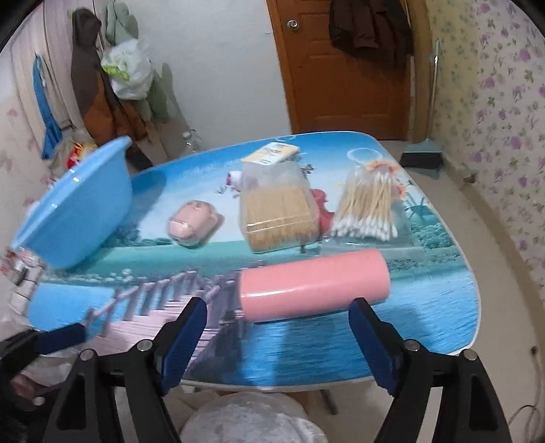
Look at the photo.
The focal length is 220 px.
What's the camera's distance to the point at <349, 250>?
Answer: roughly 16.2 cm
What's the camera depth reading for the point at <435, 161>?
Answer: roughly 106.4 cm
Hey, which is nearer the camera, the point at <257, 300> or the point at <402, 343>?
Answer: the point at <402, 343>
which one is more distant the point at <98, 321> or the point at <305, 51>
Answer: the point at <305, 51>
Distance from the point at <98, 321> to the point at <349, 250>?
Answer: roughly 23.7 cm
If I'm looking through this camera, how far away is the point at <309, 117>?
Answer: roughly 141.2 cm
